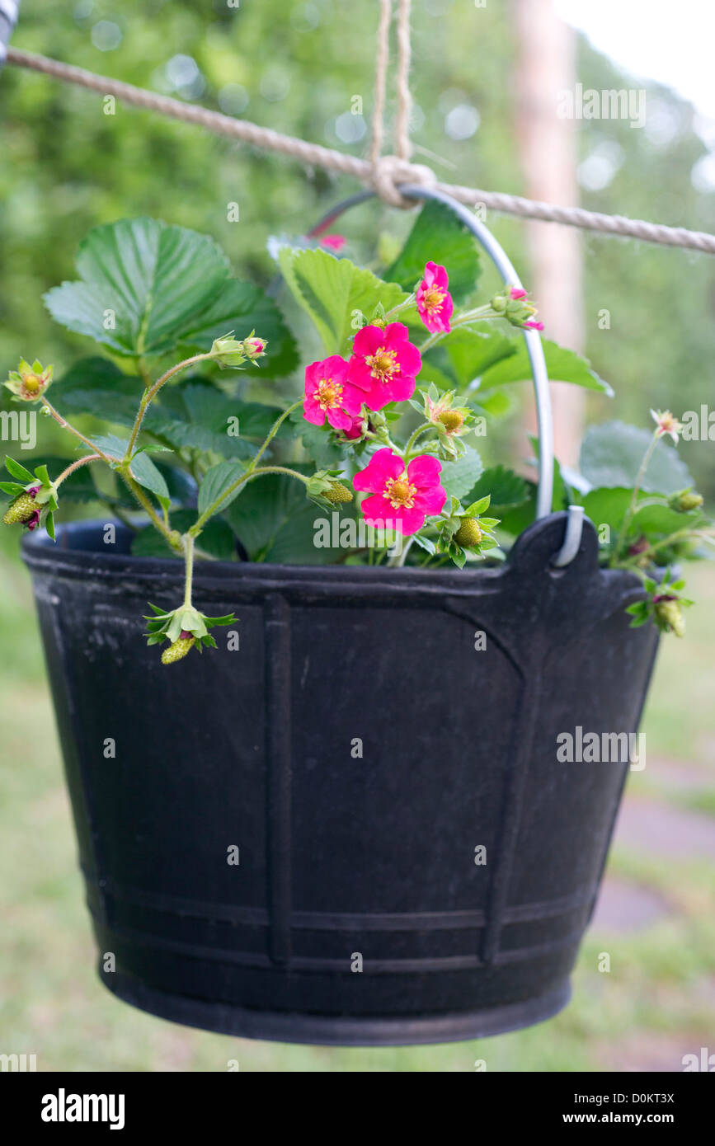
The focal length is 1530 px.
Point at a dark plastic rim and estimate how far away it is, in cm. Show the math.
Pixel: (337, 1025)
Edge pixels: (106, 987), (550, 1018)
Span in pixels = √((550 - 106)² + (1018 - 987)²) = 445 px
Real span ≈ 21.1 cm
Distance = focal length · real span / span in pixels = 1530 · 21.1 / 445 = 72.5 cm
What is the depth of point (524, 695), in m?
0.70
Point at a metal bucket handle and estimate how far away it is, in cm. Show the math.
Pixel: (529, 345)
Edge pixels: (409, 184), (577, 548)
Span in pixels = √((577 - 409)² + (548 - 184)²) = 401 px
Real span ≈ 18.2 cm
Distance = focal length · real span / span in pixels = 1530 · 18.2 / 401 = 69.4 cm
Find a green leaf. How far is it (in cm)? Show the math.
Pixel: (164, 294)
Edge pixels: (77, 270), (292, 338)
Span in pixels = √((292 - 77)² + (338 - 270)²) = 225 px
Real span ≈ 11.4 cm
Distance = focal length · real span / span in pixels = 1530 · 11.4 / 225 = 77.5 cm
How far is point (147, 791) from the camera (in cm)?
72.5
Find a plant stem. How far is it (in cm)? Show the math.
Pixel: (634, 499)
Edge pixels: (612, 565), (656, 429)
Span in pixels = √((656 - 612)² + (565 - 429)²) = 143 px
Real span ≈ 7.1 cm
Distance = focal length · real span / span in pixels = 1530 · 7.1 / 143 = 76.0 cm
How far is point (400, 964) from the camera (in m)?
0.71
